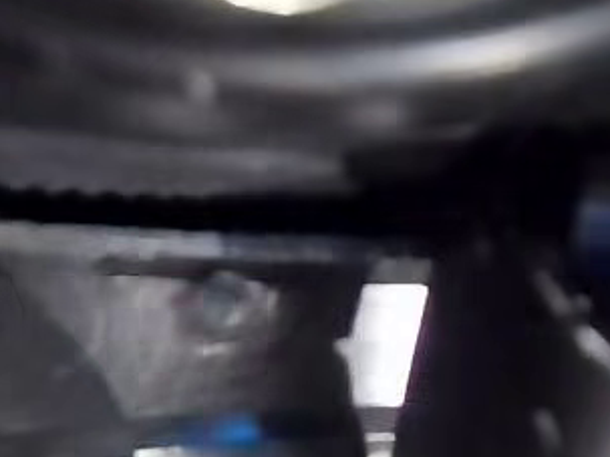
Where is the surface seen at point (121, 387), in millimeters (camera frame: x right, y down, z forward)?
(-27, 24, 86)

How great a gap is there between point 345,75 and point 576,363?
27 millimetres

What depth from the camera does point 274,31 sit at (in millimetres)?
46

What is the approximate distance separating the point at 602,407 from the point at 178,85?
0.039 m

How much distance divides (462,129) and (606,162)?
0.042ft

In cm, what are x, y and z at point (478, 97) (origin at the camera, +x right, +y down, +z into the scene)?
(1.3, -1.0, 4.9)

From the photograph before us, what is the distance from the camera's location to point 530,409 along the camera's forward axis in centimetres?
4.7

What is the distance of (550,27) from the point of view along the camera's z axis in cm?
4.6

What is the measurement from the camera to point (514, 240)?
53 mm

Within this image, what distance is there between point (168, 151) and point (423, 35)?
22 millimetres

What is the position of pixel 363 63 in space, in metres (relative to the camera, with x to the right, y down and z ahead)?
(0.004, -0.012, 0.047)

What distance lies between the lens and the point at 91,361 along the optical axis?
3.31 inches

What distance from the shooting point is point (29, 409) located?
0.087 meters

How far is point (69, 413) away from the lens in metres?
0.088

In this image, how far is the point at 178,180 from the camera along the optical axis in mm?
55

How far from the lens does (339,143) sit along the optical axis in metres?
0.051
